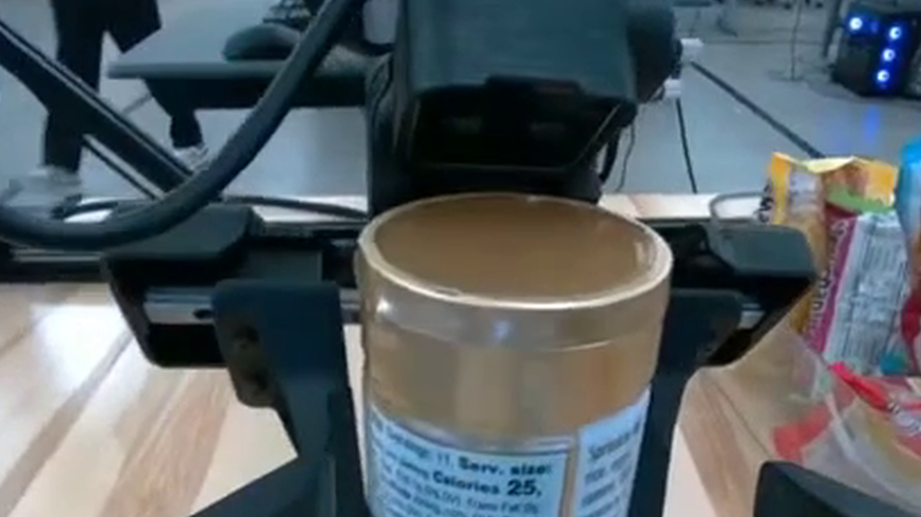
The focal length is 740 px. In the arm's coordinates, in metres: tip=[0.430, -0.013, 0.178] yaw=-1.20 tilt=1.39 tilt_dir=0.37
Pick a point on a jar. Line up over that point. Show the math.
Jar: at (511, 441)
Where the gripper would land: below the image
Offset right in the image ≈ -0.005 m
Offset up in the image ≈ 0.020 m
Image right, in the arm's axes = (cos(yaw), sin(yaw)) = (cos(-1.20), sin(-1.20)) = (0.362, -0.932)
Image up, in the arm's axes = (-sin(yaw), cos(yaw)) = (0.932, 0.362)
Move = offset right * image right + offset up * image up = -0.005 * (0.362, -0.932) + 0.020 * (0.932, 0.362) = (0.017, 0.012) m
Target = tip + move = (0.430, -0.013) + (0.017, 0.012) = (0.447, -0.001) m
Length of the move = sqrt(0.017^2 + 0.012^2) = 0.021 m
Already lined up (within 0.02 m)? 0.021 >= 0.02, so no
